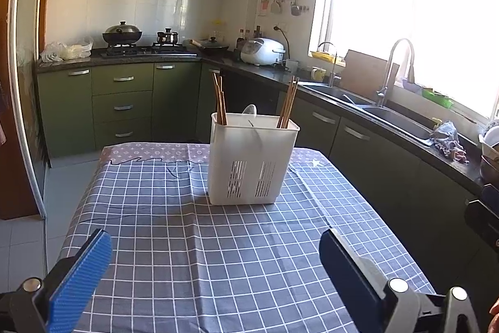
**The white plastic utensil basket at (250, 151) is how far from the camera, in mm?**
I'd estimate 409 mm.

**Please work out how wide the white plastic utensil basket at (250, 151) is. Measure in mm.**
About 139 mm, judging by the image.

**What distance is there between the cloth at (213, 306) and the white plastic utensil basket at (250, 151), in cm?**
Roughly 24.3 cm in a straight line.

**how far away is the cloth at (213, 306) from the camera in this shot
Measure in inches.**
11.1 in, roughly.

